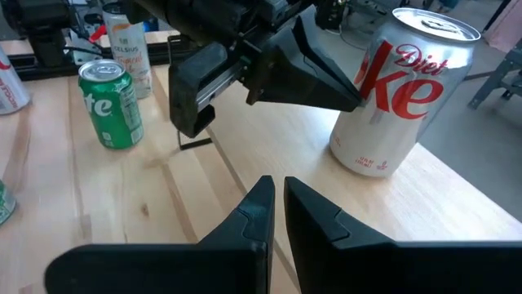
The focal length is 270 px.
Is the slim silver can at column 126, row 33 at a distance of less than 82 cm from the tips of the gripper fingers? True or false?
True.
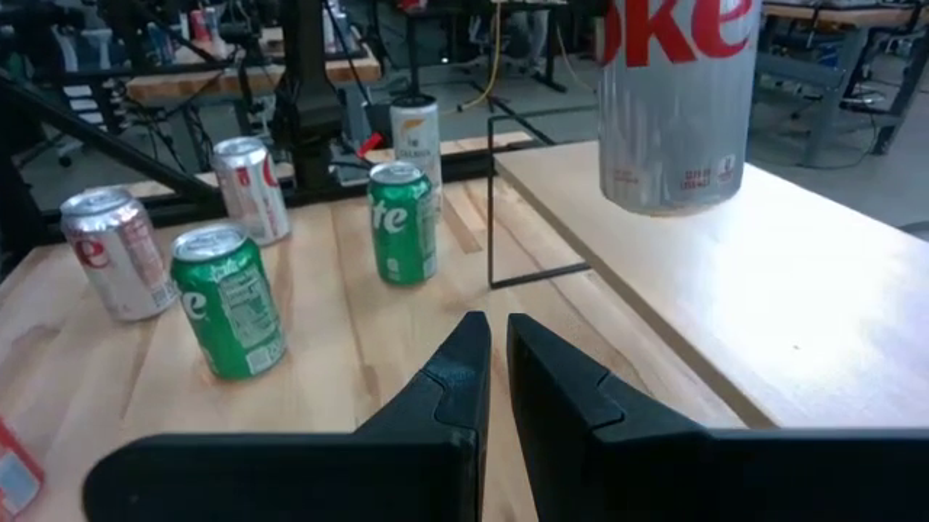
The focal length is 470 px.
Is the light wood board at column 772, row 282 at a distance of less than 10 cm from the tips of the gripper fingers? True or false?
False.
